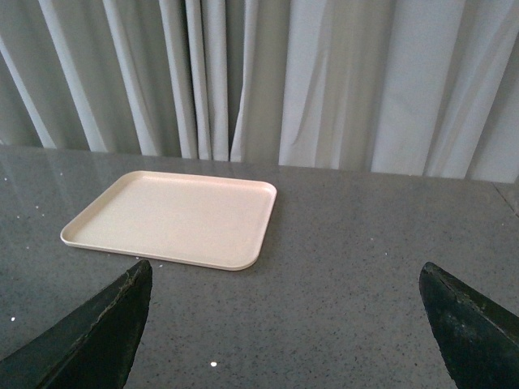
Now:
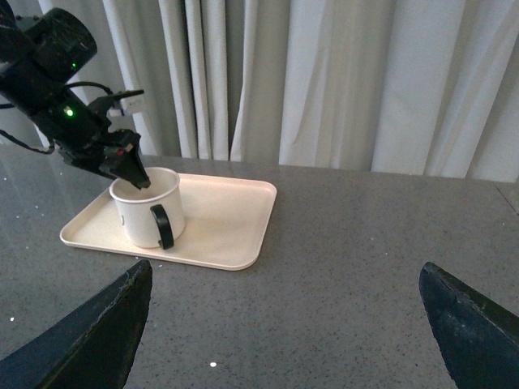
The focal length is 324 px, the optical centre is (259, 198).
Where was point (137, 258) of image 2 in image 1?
[137, 258]
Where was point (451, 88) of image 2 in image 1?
[450, 89]
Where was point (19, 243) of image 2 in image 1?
[20, 243]
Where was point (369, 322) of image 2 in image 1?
[369, 322]
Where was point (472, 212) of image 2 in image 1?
[471, 213]
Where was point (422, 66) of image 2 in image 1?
[421, 67]
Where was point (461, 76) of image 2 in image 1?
[460, 77]
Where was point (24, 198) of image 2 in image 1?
[25, 199]
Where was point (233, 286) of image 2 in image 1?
[233, 286]
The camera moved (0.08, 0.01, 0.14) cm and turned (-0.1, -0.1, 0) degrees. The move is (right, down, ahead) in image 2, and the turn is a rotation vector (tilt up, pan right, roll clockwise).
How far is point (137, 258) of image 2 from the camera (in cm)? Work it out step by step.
Match in image 1: (137, 258)
Lens distortion: small
With the camera's turn undone = (137, 258) rotated by (0.1, 0.1, 0) degrees = (138, 257)
Parallax in x = 138 - 137 = 1 px, too small to triangulate
Estimated depth ≈ 45.4 cm
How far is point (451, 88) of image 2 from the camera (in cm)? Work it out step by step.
Match in image 1: (450, 89)
Lens distortion: small
With the camera's turn undone = (450, 89) rotated by (0.1, 0.1, 0) degrees = (451, 88)
Parallax in x = 451 - 451 = 0 px, too small to triangulate
Estimated depth ≈ 53.4 cm
